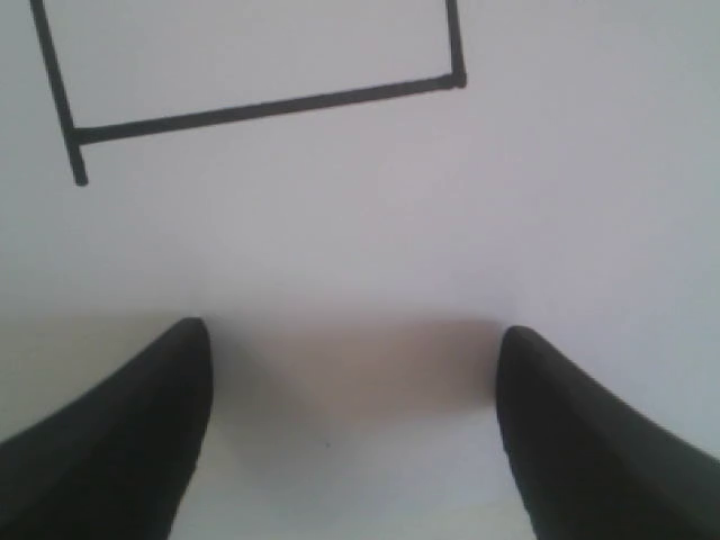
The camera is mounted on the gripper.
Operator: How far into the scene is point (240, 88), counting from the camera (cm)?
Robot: 11.6cm.
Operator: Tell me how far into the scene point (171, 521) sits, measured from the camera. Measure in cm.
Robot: 10.2cm.
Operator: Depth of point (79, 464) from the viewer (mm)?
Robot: 68mm.
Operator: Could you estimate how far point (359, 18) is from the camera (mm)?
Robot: 115mm.
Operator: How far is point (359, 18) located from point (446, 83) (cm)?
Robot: 2.2cm.
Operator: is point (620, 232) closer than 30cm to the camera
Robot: Yes.
